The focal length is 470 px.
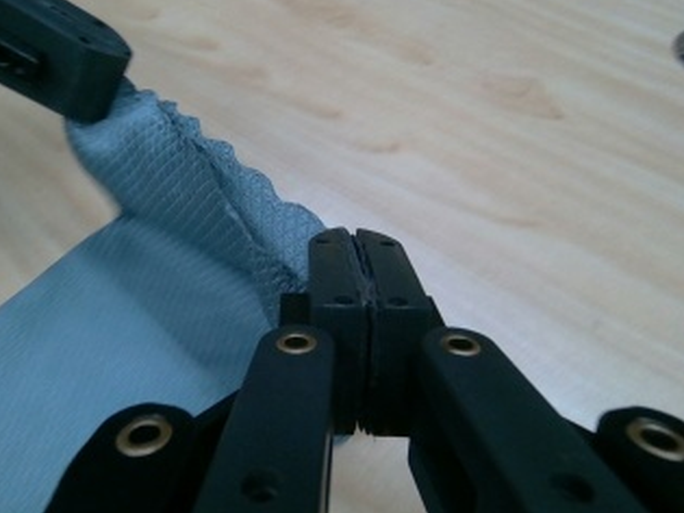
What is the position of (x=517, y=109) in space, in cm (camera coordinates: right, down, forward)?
(8.0, -6.7, 22.0)

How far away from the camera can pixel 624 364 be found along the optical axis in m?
0.160

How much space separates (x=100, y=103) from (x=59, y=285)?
83mm

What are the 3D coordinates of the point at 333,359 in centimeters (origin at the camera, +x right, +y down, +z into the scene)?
(-0.1, 1.5, 6.7)

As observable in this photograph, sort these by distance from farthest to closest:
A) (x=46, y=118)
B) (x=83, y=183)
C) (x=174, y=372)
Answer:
(x=46, y=118), (x=83, y=183), (x=174, y=372)

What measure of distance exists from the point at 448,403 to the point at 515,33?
0.795 feet

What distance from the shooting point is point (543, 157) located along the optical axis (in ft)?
0.675

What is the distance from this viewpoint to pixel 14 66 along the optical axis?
115 millimetres

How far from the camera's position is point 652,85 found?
229 mm

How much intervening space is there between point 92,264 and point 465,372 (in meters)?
0.159

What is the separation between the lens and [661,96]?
225 millimetres

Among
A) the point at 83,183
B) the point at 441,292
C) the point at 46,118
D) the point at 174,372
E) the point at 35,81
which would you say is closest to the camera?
the point at 35,81

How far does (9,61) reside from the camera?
4.48 inches

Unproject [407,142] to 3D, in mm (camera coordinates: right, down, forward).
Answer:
(28, -50, 210)

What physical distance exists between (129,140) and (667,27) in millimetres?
273

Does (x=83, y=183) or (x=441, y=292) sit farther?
(x=83, y=183)

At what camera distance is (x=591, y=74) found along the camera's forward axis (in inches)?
9.16

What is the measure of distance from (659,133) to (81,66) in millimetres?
227

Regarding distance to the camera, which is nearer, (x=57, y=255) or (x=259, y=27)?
(x=57, y=255)

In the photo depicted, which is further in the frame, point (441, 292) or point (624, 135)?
point (624, 135)

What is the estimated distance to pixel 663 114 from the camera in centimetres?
22.0

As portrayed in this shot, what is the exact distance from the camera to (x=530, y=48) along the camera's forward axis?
0.243 m

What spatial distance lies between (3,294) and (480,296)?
17.9 centimetres
